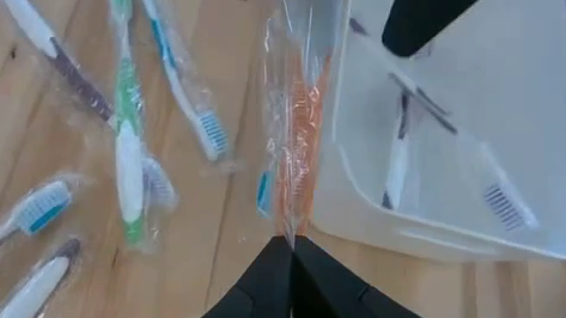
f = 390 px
point-to-point distance point column 4, row 248–point column 487, row 43 (millimeters): 348
closer: point column 487, row 43 or point column 254, row 154: point column 254, row 154
camera-to-point column 292, row 310 distance (millimeters): 89
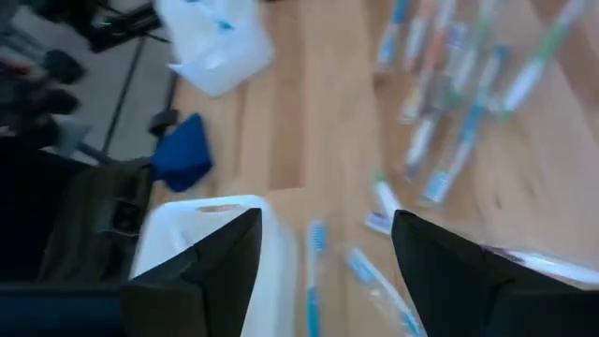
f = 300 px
point-to-point distance point column 179, row 173–point column 63, row 270 (millimeters): 588
closer: point column 203, row 30 or point column 510, row 212: point column 510, row 212
camera-to-point column 63, row 270 distance (millimeters): 718
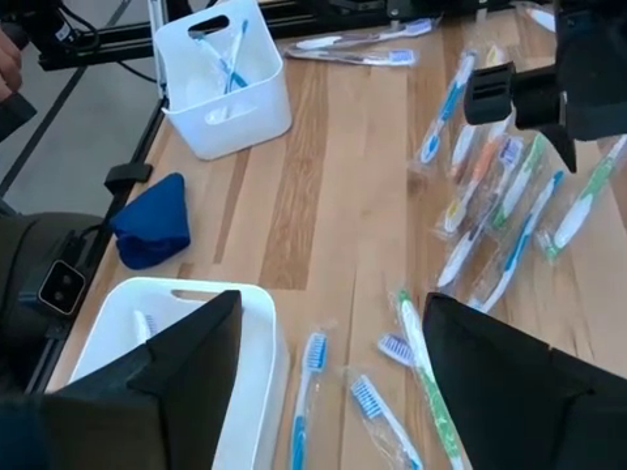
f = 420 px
point-to-point distance point column 469, row 120–point column 349, row 156 (millimeters): 155
closer: point column 481, row 263 or point column 239, row 39: point column 481, row 263
camera-to-point column 382, row 219 distance (millimeters): 410
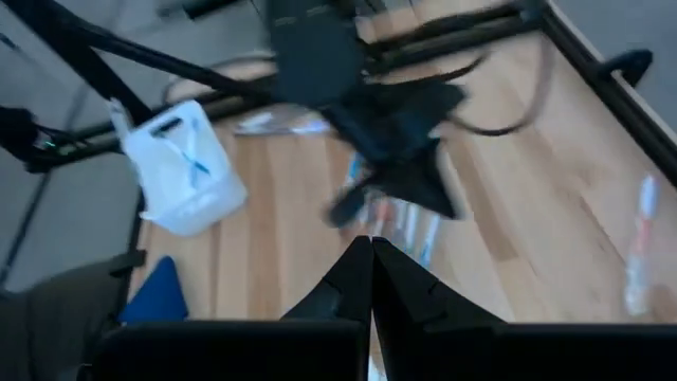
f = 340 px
point-to-point distance point column 96, row 210–point column 239, row 312 (millimeters): 1753
closer: point column 149, row 128 or point column 89, row 197: point column 149, row 128
camera-to-point column 94, row 332 distance (millimeters): 464
